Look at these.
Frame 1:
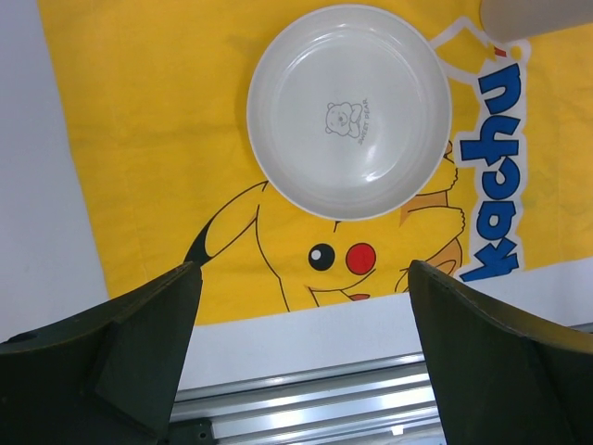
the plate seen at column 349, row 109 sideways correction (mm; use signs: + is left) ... -44
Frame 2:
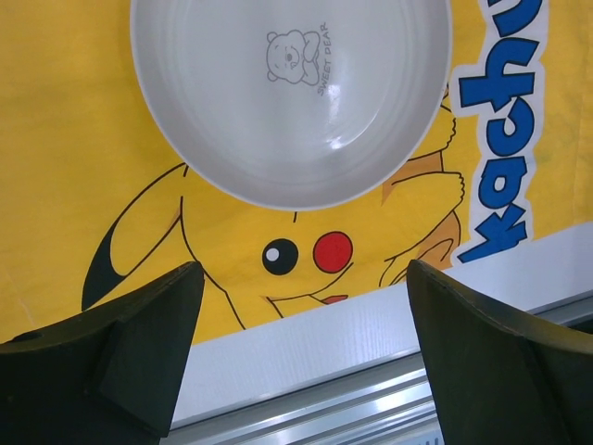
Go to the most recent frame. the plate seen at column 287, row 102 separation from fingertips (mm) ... 142
